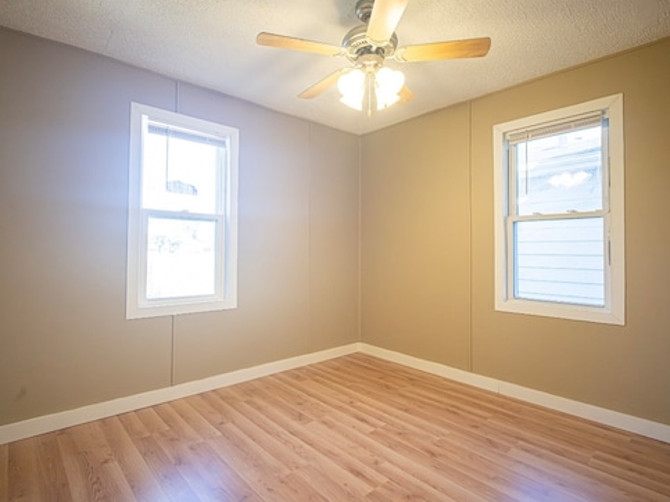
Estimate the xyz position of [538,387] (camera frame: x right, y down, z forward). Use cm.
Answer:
(168, 112, 299)

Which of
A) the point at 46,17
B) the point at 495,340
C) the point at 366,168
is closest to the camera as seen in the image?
the point at 46,17

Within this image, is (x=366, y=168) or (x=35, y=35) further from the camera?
(x=366, y=168)

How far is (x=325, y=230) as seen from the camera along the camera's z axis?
164 inches

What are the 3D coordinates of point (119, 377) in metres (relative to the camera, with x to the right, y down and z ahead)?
(-1.65, 0.97, 2.76)

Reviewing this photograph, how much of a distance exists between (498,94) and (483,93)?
0.13 metres

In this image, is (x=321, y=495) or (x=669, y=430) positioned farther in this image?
(x=669, y=430)

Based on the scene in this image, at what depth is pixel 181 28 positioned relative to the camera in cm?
232

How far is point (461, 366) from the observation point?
11.4 ft

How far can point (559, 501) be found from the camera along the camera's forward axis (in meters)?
1.84

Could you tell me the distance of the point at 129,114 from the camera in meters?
2.80

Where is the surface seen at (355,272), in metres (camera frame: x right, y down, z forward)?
(0.26, 0.26, 4.49)

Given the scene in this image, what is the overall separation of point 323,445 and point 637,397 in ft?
7.20

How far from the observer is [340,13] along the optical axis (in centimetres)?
216

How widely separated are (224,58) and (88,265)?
6.04 feet

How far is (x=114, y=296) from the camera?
273 centimetres

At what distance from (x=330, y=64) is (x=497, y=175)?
1.75 metres

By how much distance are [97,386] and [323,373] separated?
195cm

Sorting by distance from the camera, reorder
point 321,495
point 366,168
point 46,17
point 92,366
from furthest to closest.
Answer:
point 366,168 → point 92,366 → point 46,17 → point 321,495

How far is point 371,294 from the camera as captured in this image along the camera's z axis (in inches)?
173

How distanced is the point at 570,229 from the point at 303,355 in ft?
9.21

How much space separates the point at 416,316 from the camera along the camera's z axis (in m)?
3.88
